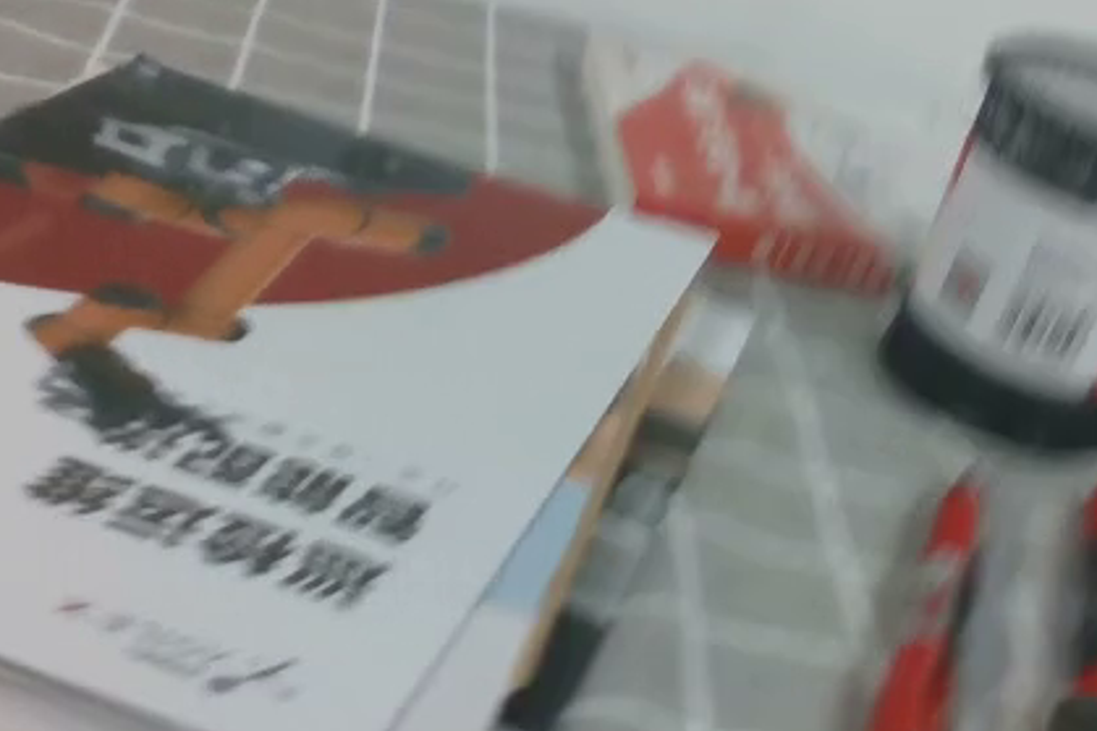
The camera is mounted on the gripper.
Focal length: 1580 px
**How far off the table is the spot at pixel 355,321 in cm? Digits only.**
1.6

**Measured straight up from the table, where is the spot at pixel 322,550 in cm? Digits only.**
1.9

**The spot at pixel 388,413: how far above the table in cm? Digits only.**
1.8

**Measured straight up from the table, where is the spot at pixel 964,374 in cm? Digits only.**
1.7

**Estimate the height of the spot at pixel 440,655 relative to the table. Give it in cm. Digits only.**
1.9

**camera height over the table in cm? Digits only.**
22.4

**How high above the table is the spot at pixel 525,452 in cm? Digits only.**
1.9

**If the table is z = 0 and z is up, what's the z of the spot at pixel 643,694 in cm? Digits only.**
0.0

